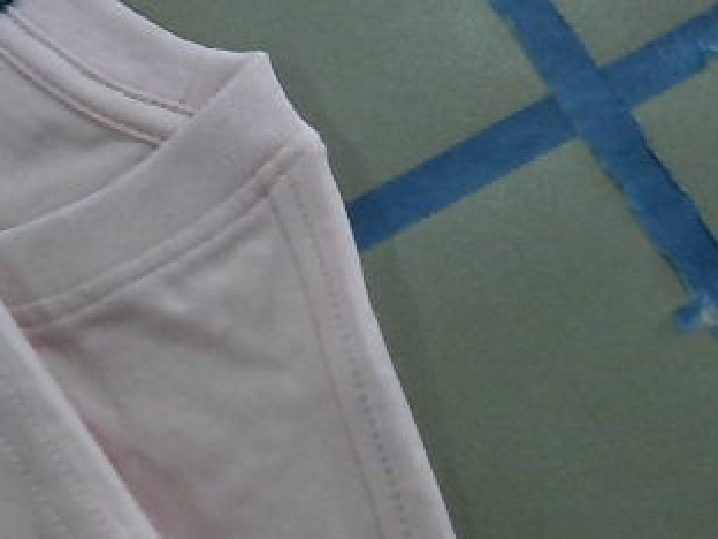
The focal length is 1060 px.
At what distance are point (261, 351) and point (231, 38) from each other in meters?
0.066

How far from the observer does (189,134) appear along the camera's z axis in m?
0.202

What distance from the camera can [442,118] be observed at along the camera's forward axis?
0.202m

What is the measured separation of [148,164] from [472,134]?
0.202 feet

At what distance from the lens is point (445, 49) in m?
0.206

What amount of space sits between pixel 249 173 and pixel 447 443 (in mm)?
62

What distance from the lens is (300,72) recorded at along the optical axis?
0.209 meters

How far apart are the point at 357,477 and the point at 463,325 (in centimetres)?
3.2

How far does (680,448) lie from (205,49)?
116 mm

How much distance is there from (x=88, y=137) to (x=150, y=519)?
0.076 meters

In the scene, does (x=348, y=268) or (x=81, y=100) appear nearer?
(x=348, y=268)

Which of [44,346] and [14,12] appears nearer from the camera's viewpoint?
[44,346]

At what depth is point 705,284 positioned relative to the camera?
0.186 m

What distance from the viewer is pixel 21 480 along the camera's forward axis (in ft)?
0.609

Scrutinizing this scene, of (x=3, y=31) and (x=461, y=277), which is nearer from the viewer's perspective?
(x=461, y=277)

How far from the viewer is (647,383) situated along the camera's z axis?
181 mm

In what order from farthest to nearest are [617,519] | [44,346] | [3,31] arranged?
[3,31] → [44,346] → [617,519]

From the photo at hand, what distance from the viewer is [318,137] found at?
0.200 metres

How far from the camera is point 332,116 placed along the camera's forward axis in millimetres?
205

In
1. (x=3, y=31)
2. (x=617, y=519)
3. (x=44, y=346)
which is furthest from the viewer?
(x=3, y=31)

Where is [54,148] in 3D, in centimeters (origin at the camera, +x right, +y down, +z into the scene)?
(-6.1, -2.4, 20.9)

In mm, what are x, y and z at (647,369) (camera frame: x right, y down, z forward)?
(48, 17, 182)

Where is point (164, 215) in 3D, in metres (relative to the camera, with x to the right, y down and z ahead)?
(-0.037, -0.010, 0.200)
